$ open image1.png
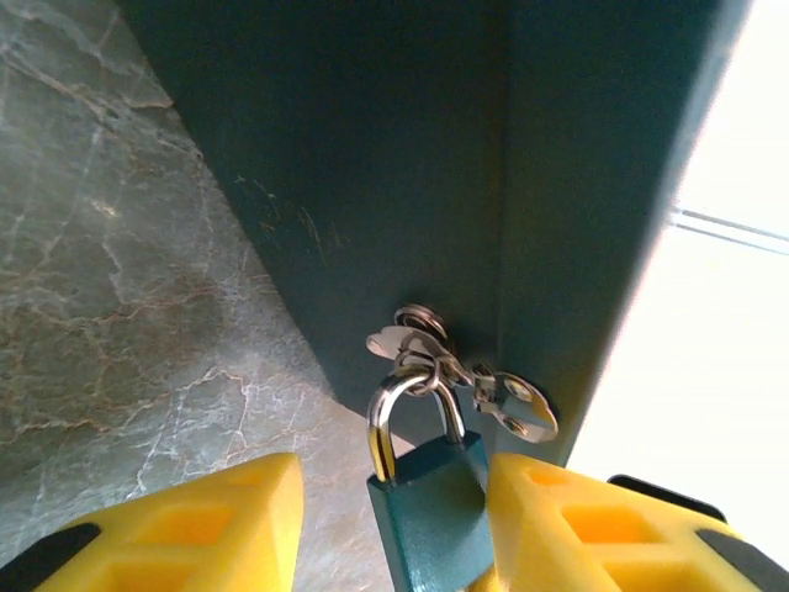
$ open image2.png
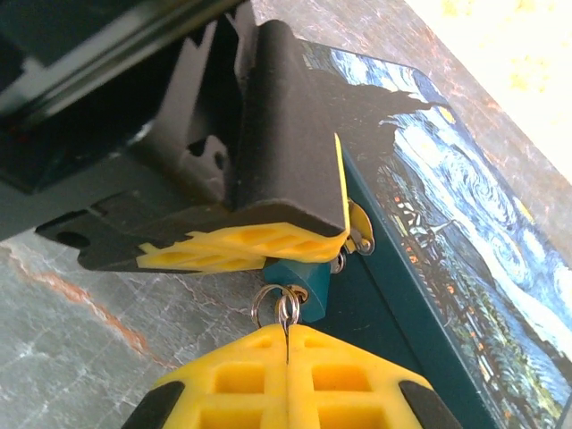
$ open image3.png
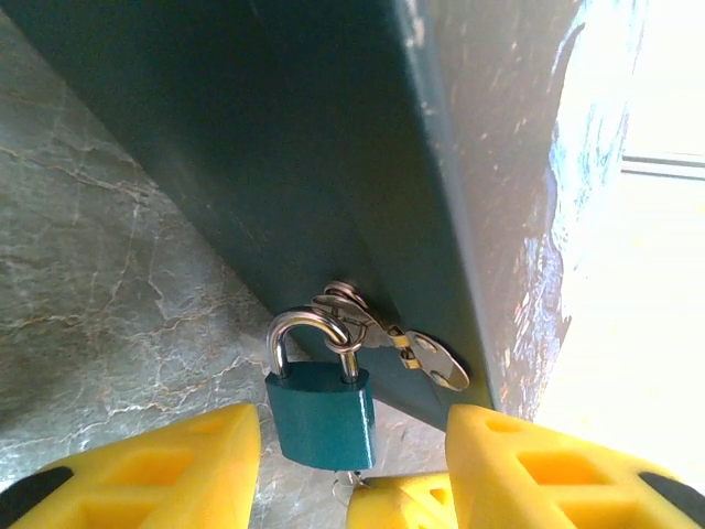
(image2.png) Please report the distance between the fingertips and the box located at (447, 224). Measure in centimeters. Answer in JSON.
{"answer_cm": 9.1}
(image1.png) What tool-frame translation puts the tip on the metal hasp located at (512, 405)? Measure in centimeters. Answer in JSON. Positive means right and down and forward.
{"right_cm": 2.2, "down_cm": -1.4, "forward_cm": 0.4}
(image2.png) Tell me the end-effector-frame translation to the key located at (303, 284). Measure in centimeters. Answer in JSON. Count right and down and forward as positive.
{"right_cm": 0.4, "down_cm": -0.8, "forward_cm": 1.5}
